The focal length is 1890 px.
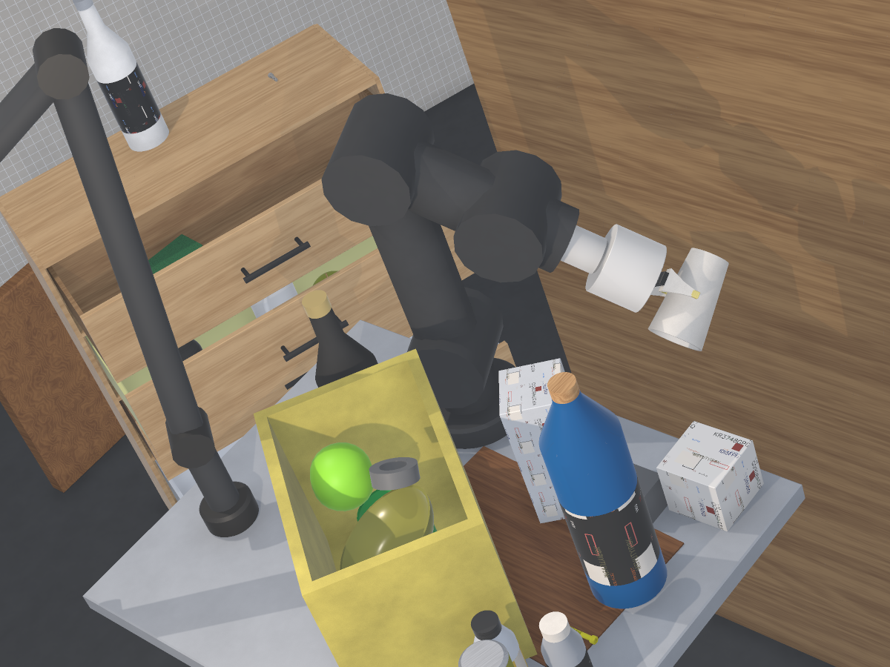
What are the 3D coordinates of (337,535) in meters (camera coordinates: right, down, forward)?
(-0.130, 0.245, 2.287)

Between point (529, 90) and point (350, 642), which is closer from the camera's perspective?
point (350, 642)

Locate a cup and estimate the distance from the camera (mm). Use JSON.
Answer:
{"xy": [687, 310], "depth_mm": 2128}

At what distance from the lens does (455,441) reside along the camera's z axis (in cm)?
233.0

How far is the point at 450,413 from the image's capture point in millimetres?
2344

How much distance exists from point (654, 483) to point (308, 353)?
120.6 cm

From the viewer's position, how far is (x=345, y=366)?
2.190 meters

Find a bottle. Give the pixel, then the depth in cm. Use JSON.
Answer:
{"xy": [601, 497], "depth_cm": 196.6}

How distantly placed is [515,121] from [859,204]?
558 millimetres

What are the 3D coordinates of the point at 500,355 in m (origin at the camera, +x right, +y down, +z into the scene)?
(0.102, 0.040, 3.441)

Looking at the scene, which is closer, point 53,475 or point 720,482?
point 720,482

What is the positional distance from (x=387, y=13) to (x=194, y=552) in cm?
235.1

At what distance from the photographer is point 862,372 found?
99.04 inches

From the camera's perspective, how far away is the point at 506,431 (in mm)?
2112

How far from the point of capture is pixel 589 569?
2.061 m

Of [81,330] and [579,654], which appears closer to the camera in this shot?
[579,654]

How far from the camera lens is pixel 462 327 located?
7.388 ft

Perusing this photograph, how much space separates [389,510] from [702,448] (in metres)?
0.360

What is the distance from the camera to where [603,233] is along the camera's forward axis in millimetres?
2694
